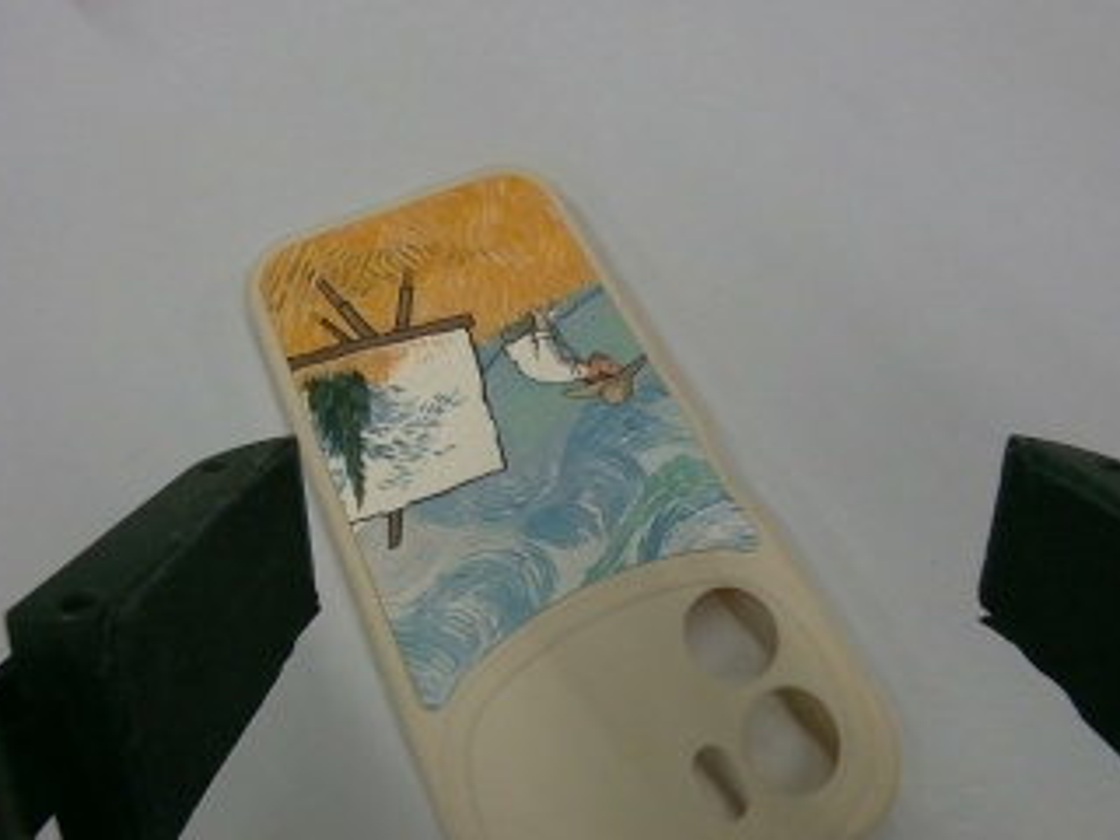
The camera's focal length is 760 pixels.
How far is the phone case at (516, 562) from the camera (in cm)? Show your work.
Real span: about 8.0 cm
Edges: (364, 625), (733, 474)
Span in the image = sqrt((733 - 364)^2 + (625 - 474)^2) = 399 px
Distance = focal length * real span / span in the image = 760 * 8.0 / 399 = 15.2 cm
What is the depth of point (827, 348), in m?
0.19
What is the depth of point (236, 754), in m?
0.14
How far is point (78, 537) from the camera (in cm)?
16.0
